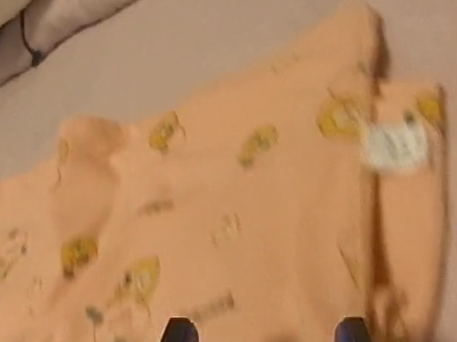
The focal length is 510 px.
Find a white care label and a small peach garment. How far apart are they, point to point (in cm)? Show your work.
White care label: at (394, 147), depth ≈ 17.7 cm
Small peach garment: at (237, 211), depth ≈ 20.1 cm
Gap across the image ≈ 6.1 cm
Depth gap = 20.1 − 17.7 = 2.4 cm
Total distance = √(gap across the image² + depth gap²) = √(6.1² + 2.4²) = 6.6 cm
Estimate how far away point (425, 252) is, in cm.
15.6
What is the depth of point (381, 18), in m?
0.24
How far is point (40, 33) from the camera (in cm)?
52.1
